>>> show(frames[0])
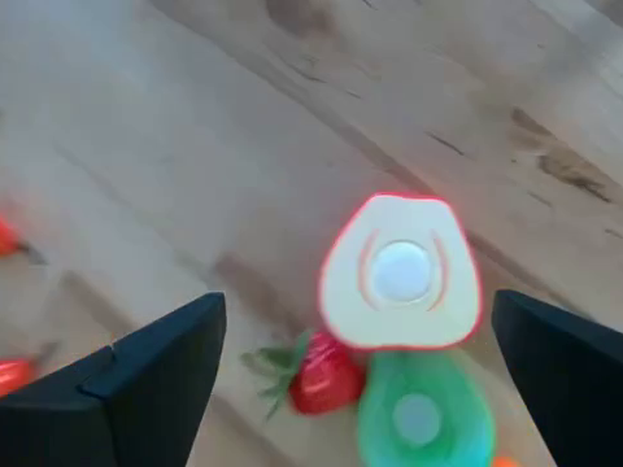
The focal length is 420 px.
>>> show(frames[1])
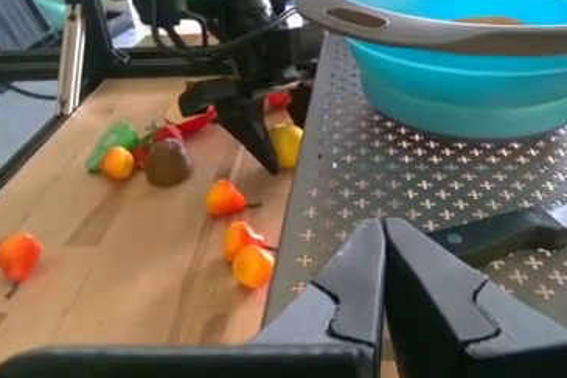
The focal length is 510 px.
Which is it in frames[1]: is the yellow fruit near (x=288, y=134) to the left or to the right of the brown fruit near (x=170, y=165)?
Right.

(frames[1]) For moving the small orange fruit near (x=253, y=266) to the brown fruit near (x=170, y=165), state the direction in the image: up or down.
Up.

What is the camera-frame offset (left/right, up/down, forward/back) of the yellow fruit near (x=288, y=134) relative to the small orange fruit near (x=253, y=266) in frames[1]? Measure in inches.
0.5in right, then 4.0in up, then 4.9in forward.

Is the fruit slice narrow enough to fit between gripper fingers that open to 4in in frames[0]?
Yes.

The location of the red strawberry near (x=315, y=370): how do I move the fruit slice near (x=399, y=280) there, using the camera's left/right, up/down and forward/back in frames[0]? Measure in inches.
1.1in left, then 1.4in down, then 0.5in forward.

